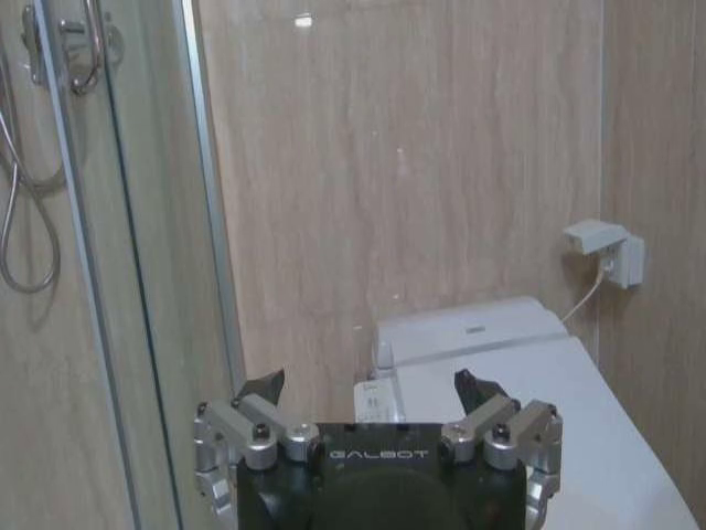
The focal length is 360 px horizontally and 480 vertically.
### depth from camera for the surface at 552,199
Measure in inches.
40.0

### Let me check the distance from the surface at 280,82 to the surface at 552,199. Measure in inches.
31.2

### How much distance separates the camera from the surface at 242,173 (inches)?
37.6

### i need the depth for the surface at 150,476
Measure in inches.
23.7

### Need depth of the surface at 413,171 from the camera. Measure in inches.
38.5

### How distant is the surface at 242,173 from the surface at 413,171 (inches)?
18.2

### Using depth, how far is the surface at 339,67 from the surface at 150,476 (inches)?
31.2

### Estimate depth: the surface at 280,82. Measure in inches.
36.5

